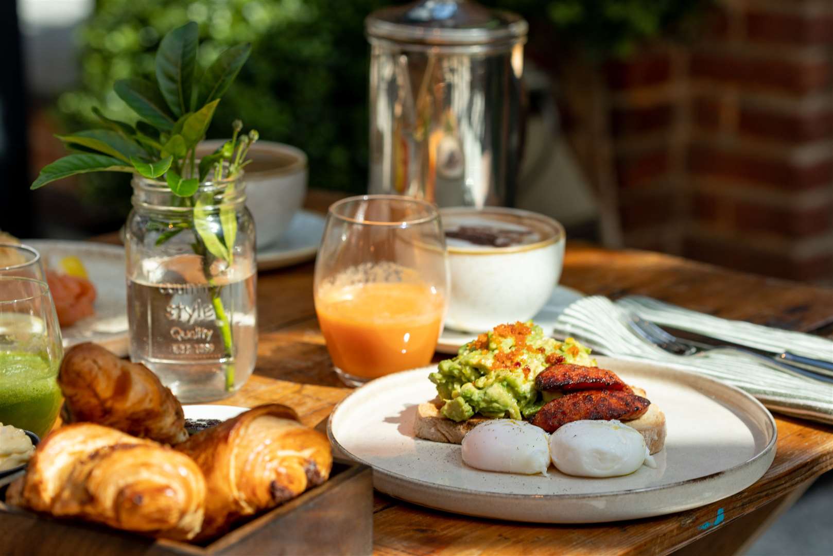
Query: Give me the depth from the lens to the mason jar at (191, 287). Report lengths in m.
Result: 1.069 m
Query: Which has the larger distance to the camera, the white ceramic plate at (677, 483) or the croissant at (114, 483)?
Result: the white ceramic plate
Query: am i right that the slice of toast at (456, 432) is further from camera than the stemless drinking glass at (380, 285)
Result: no
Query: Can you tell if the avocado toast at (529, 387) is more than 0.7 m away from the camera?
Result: yes
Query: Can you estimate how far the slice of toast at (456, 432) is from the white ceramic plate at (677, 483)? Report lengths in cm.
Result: 14.5 cm
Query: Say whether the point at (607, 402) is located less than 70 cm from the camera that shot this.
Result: no
